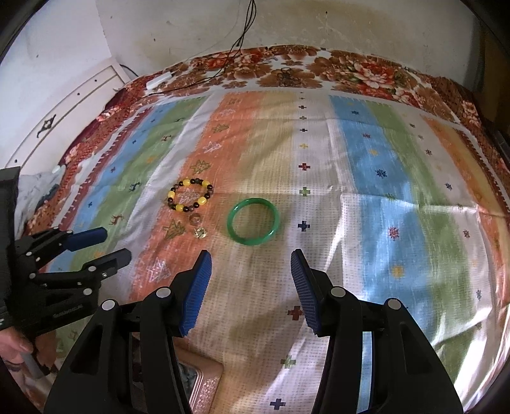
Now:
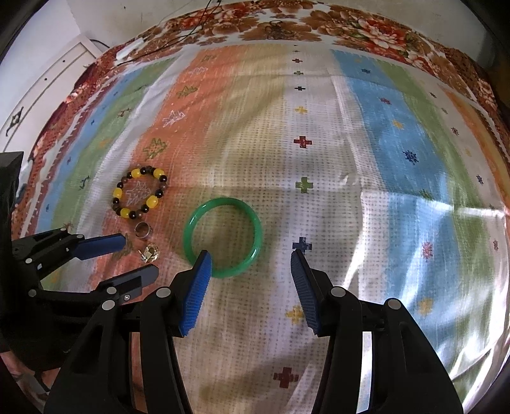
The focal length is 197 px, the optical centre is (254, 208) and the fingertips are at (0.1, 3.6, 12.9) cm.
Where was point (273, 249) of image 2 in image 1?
[286, 227]
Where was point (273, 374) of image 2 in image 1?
[287, 311]
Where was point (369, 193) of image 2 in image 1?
[346, 195]
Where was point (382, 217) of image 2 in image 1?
[355, 209]
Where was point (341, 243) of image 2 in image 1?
[328, 223]
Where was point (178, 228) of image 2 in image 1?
[221, 218]
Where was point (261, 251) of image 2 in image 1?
[278, 229]
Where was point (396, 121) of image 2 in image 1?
[372, 150]
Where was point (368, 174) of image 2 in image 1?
[346, 184]
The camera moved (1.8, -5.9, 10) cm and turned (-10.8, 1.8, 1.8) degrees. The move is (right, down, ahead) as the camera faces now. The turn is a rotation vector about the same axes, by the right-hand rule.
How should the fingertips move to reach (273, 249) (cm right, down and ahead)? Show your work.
Match in image 1: (286, 227)
Lens distortion: small
Without the rotation = (286, 227) rotated by (10.8, -1.8, -1.8) degrees = (280, 189)
Parallax in y = 189 − 249 = -60 px
Pixels from centre = 189 − 208 = -19 px
Depth = (focal length × move down − pixels from centre × move ahead) / parallax = (197 × (-5.9) − (-19) × 10) / (-60) = (-1162.3 − (-190)) / (-60) = -972.3 / (-60) = 16.2 cm
Right of the camera = (x − centre x) × depth / focal length = (273 − 254) × 16.2 / 197 = 1.6 cm
Down from the camera = (y − centre y) × depth / focal length = (249 − 208) × 16.2 / 197 = 3.4 cm
From the fingertips = (right, down, depth) − fingertips = (1.6, 3.4, 16.2) − (0.1, 3.6, 12.9) = (1.5, -0.2, 3.3) cm
If I closed now, would that point be between the fingertips? no
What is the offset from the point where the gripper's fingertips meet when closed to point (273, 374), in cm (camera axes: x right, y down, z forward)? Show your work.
Match in image 1: (287, 311)
Lens distortion: too large to triangulate
Estimated depth ≈ 11.5 cm
Right of the camera ≈ 1.6 cm
Down from the camera ≈ 13.4 cm
From the fingertips = (right, down, depth) − fingertips = (1.6, 13.4, 11.5) − (0.1, 3.6, 12.9) = (1.5, 9.8, -1.4) cm
If I closed now, would that point be between the fingertips? no
